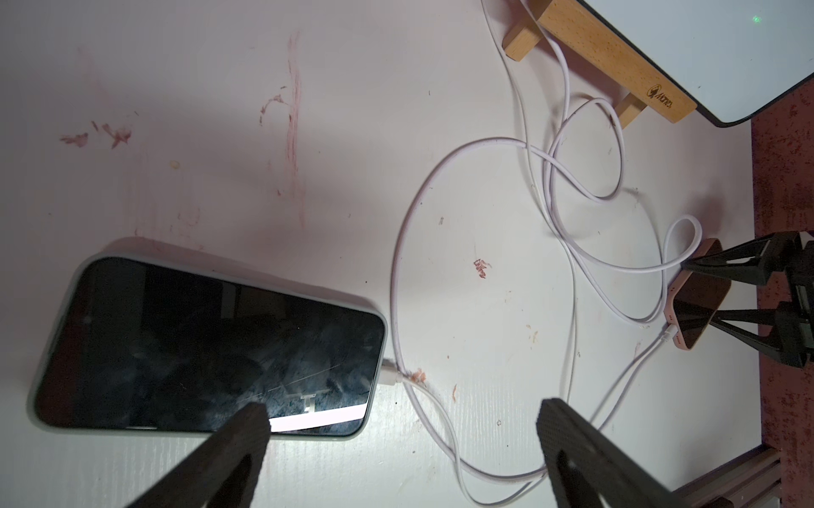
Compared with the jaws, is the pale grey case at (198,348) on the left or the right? left
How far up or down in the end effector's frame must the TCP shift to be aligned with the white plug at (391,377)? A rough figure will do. 6cm down
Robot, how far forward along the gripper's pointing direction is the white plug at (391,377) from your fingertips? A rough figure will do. about 7cm
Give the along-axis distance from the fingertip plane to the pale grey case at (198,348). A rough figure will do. about 4cm
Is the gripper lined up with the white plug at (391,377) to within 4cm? no
